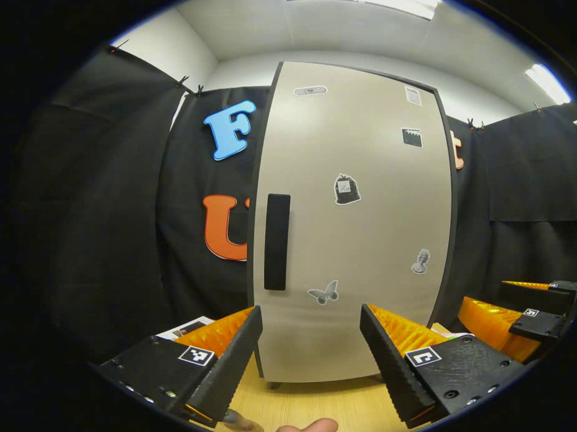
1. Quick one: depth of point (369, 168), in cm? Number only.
30.4
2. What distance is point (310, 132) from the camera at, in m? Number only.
0.314
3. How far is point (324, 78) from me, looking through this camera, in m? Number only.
0.318
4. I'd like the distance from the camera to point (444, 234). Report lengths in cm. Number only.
28.7
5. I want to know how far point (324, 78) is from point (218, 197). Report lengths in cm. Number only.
66.7
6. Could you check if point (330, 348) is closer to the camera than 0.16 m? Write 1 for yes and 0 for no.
0
